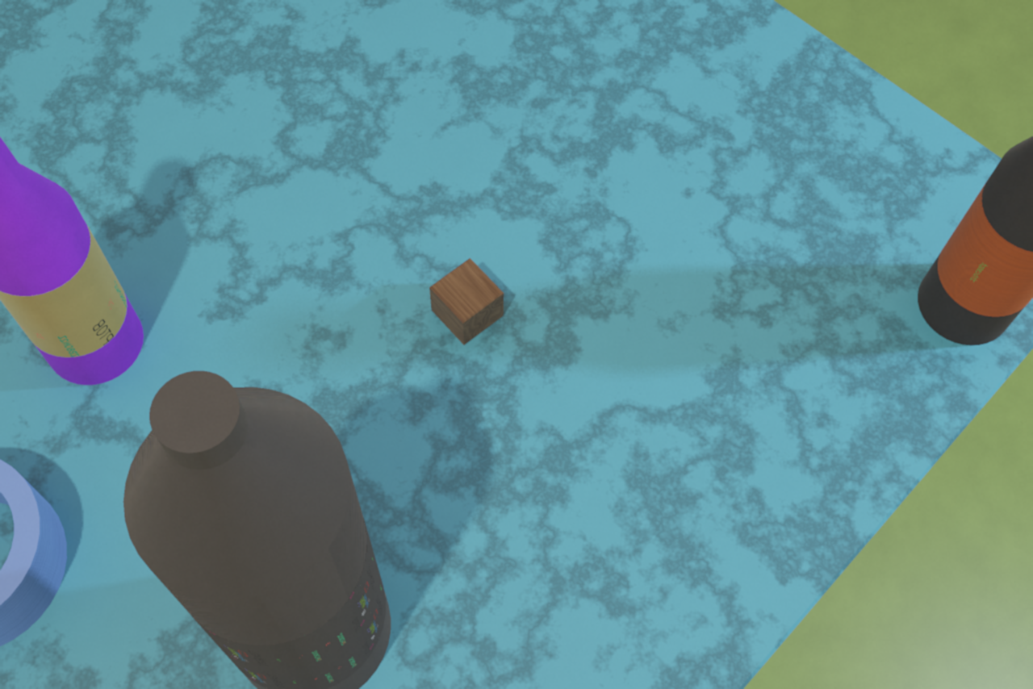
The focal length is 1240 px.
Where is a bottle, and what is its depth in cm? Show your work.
Location: (259, 532)
Opposite edges: (148, 566), (359, 504)
Size in the image = sqrt((359 - 148)**2 + (566 - 504)**2) = 220 px
Physical size ~ 8.5 cm
Distance = focal length * physical size / size in the image = 1240 * 8.5 / 220 = 47.9 cm
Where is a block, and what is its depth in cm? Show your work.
Location: (466, 301)
Opposite edges: (447, 274), (487, 327)
Size in the image = sqrt((487 - 447)**2 + (327 - 274)**2) = 66 px
Physical size ~ 4.1 cm
Distance = focal length * physical size / size in the image = 1240 * 4.1 / 66 = 77.0 cm
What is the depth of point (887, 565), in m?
1.505
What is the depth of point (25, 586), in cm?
66.0
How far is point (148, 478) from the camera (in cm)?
45.2
